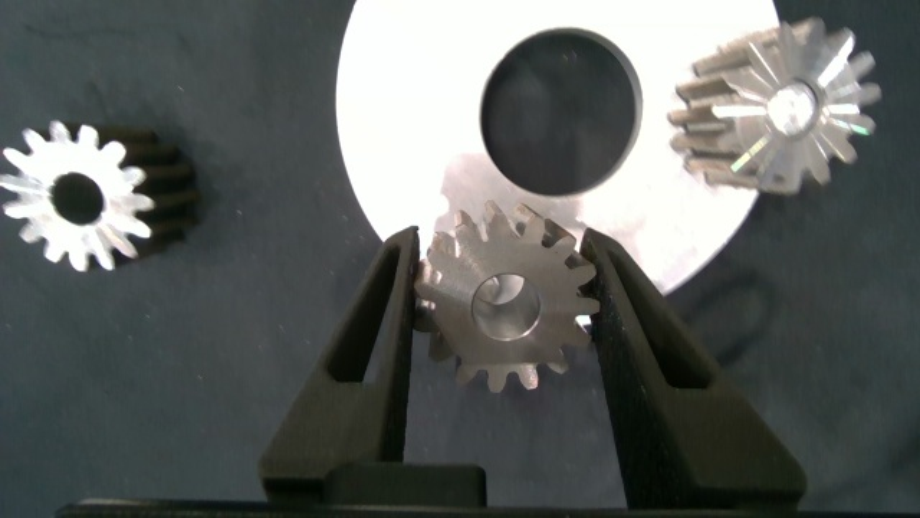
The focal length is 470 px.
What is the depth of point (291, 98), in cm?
14.6
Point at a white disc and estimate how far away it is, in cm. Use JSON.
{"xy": [426, 48], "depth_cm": 13.7}
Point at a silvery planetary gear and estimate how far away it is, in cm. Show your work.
Location: (81, 203)
Edge pixels: (91, 256), (104, 128)
Apparent span = √((104 − 91)² + (256 − 128)²) = 129 px
Actual span ≈ 3.7 cm
Depth = focal length × actual span ÷ apparent span = 470 × 3.7 ÷ 129 = 13.5 cm
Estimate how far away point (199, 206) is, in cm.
15.4
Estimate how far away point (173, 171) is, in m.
0.14
